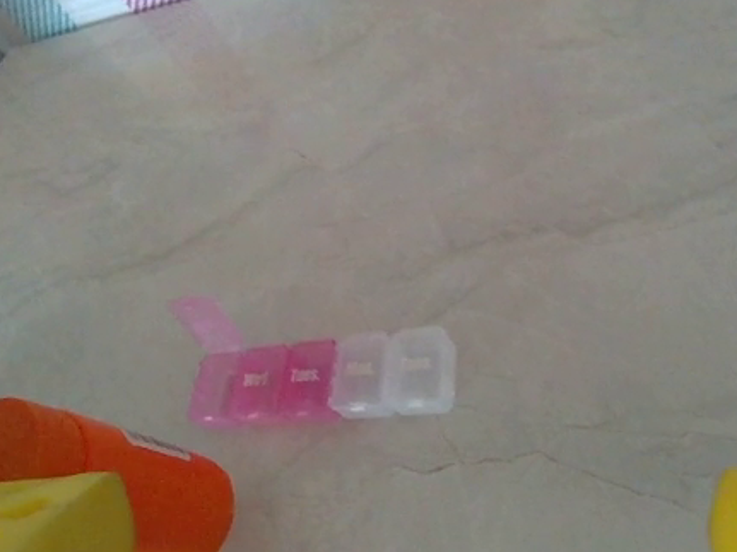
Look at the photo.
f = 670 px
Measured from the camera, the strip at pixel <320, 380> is 334 mm away.
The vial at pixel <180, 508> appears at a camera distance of 281 mm.
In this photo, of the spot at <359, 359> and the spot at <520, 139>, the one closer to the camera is the spot at <359, 359>.
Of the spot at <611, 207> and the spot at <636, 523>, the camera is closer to the spot at <636, 523>.
